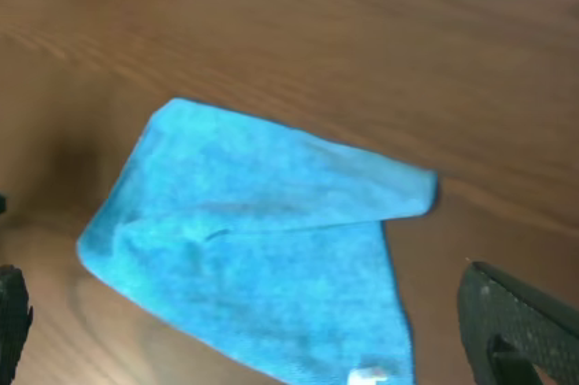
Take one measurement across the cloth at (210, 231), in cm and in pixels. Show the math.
True span ≈ 28.7 cm
Edges: (108, 200), (395, 287)
Span in the image = √((395 − 108)² + (287 − 200)²) = 300 px
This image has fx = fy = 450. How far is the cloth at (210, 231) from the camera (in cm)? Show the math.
Distance = focal length × true span / span in the image = 450 × 28.7 / 300 = 43.0 cm
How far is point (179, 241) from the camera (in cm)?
41.9
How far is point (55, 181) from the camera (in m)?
0.49
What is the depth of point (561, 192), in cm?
37.6
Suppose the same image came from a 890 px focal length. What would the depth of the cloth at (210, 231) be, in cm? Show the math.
Distance = focal length × true span / span in the image = 890 × 28.7 / 300 = 85.1 cm
